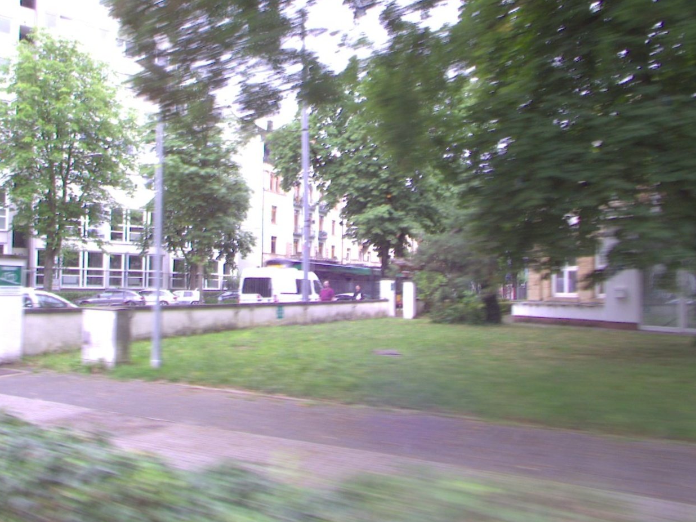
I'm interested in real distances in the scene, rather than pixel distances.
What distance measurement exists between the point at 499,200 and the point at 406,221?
20.1 m

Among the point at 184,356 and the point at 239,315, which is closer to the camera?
the point at 184,356

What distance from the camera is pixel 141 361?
918 centimetres

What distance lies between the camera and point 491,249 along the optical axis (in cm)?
957

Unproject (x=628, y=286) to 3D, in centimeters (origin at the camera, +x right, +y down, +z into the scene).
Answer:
(964, 87, 1984)

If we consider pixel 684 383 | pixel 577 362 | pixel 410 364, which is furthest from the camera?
pixel 577 362

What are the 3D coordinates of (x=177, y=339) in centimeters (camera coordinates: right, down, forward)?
(-386, 171, 1223)

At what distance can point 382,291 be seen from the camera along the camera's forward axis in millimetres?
25724

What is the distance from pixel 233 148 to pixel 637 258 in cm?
1429

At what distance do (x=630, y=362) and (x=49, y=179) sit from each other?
29.0 meters

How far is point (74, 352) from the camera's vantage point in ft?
33.9

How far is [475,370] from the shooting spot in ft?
28.2

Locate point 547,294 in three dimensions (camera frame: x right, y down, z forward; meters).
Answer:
(8.63, 1.41, 24.65)

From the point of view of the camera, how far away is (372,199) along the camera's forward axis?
30728 millimetres

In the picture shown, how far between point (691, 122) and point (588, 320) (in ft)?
43.5

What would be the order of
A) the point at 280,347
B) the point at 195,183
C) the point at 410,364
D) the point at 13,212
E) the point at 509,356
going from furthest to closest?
the point at 13,212
the point at 195,183
the point at 280,347
the point at 509,356
the point at 410,364

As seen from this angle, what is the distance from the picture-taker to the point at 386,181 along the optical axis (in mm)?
30758

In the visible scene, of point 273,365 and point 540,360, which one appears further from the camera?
point 540,360

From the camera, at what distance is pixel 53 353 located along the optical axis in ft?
33.3

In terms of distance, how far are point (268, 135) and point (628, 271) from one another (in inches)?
290

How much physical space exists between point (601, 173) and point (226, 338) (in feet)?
27.3

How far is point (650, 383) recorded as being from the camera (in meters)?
7.71

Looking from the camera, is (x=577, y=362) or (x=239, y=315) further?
(x=239, y=315)
